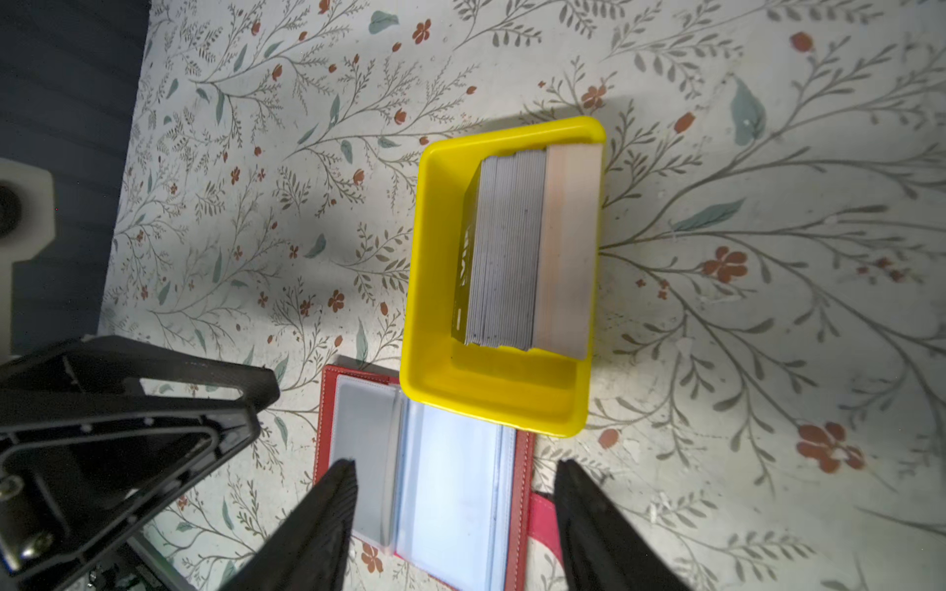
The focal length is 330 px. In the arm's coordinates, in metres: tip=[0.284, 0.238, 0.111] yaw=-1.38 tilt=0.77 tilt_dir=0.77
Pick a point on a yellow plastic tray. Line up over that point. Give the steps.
Yellow plastic tray: pixel (510, 386)
Spot straight below the gripper: (517, 430)
Offset right in the image ≈ -0.013 m
Offset up in the image ≈ 0.014 m
Image right, in the arm's axes = (cos(yaw), sin(yaw)) = (cos(-1.38), sin(-1.38)) = (0.190, -0.982)
Image up, in the arm's axes = (-sin(yaw), cos(yaw)) = (0.982, 0.190)
Move = offset right · image right + offset up · image up = -0.013 · (0.190, -0.982) + 0.014 · (0.982, 0.190) = (0.011, 0.015) m
New position = tip + move = (0.284, 0.238) + (0.011, 0.015) = (0.295, 0.253) m
Length of the move = √(0.011² + 0.015²) = 0.019 m
Lined up already (within 0.02 m)? 0.019 < 0.02, so yes
